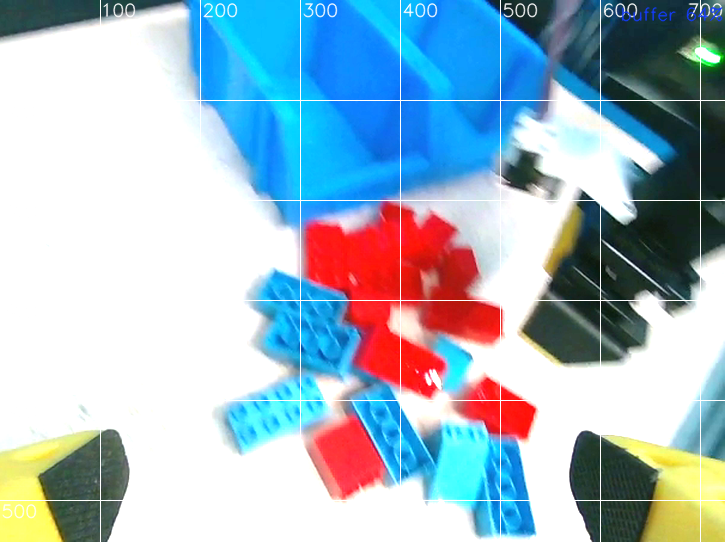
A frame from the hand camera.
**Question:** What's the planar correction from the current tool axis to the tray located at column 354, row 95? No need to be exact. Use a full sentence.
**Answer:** To center the tray located at column 354, row 95 on the tool axis, the gripper moves 3 millimetres to the right and 30 millimetres up.

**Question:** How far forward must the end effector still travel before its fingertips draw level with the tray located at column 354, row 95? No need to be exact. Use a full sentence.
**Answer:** Depth-wise, along the approach, the tray located at column 354, row 95 lies in front of the fingers by 447 millimetres.

